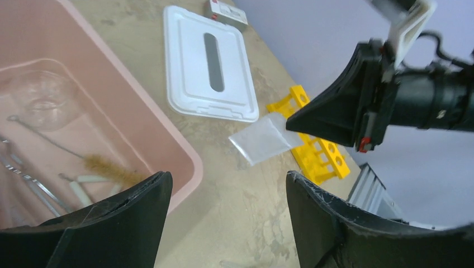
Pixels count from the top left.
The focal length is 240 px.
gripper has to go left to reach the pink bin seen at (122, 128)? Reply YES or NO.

YES

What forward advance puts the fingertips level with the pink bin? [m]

0.157 m

